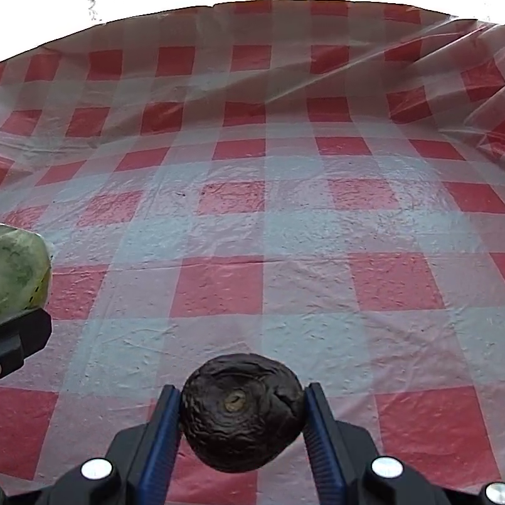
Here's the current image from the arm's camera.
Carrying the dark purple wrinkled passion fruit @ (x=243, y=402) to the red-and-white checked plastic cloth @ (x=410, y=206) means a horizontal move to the right in the frame.
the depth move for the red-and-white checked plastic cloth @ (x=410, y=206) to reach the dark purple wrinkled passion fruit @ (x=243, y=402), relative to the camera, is closer
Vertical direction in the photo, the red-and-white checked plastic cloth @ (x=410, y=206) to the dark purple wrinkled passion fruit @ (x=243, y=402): down.
